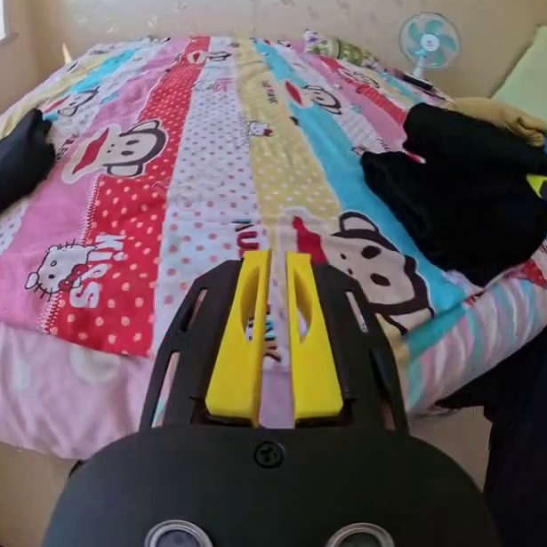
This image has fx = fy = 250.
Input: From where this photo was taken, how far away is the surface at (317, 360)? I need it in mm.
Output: ~75mm
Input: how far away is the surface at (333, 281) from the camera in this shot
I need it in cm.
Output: ~10.2cm
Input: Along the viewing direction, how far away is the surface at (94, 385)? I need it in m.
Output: ~0.172m
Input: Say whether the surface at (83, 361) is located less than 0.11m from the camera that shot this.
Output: no
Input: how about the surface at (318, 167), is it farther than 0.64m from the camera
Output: no
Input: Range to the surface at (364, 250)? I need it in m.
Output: ~0.286m
